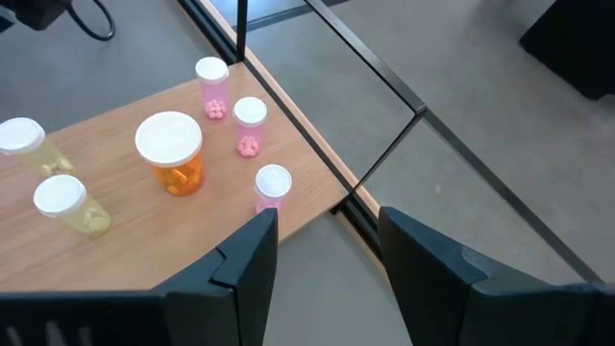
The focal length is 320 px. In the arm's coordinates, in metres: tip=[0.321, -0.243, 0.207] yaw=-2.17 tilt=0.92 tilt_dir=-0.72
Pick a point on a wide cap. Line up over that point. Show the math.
Wide cap: pixel (171, 159)
Spot straight below the gripper: (283, 303)
Error right in the image ≈ -0.088 m
Error up in the image ≈ 0.079 m
Image right, in the arm's axes = (cos(yaw), sin(yaw)) = (cos(-2.17), sin(-2.17)) = (-0.564, -0.826)
Image up, in the arm's axes = (-sin(yaw), cos(yaw)) = (0.826, -0.564)
Move = error right × image right + error up × image up = -0.088 × (-0.564, -0.826) + 0.079 × (0.826, -0.564) = (0.115, 0.028) m
Goal = tip + move = (0.321, -0.243) + (0.115, 0.028) = (0.436, -0.215) m
Distance to move = √(0.115² + 0.028²) = 0.118 m
Lined up before moving (within 0.02 m)? 0.118 ≥ 0.02, so no
